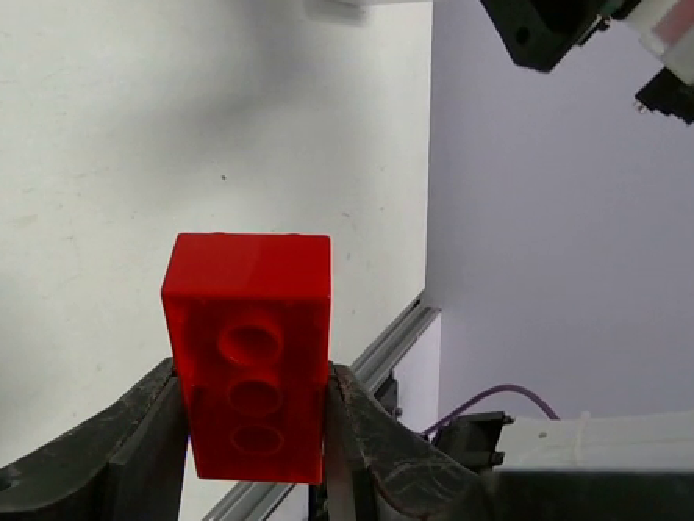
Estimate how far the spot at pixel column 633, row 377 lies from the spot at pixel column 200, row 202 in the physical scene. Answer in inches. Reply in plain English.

distance from the spot at pixel column 200, row 202 to the spot at pixel column 633, row 377 is roughly 25.0 inches

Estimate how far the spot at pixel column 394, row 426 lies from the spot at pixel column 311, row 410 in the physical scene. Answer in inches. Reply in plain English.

distance from the spot at pixel column 311, row 410 to the spot at pixel column 394, row 426 is roughly 1.5 inches

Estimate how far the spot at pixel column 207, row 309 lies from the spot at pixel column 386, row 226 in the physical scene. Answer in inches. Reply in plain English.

distance from the spot at pixel column 386, row 226 to the spot at pixel column 207, row 309 is roughly 20.0 inches

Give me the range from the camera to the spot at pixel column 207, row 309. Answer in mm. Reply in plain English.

The estimated depth of the spot at pixel column 207, row 309 from the camera is 114 millimeters.

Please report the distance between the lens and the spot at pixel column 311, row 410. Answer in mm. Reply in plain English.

The camera is separated from the spot at pixel column 311, row 410 by 134 millimeters.

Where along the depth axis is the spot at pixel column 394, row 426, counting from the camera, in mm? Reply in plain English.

The spot at pixel column 394, row 426 appears at a camera distance of 100 millimeters.

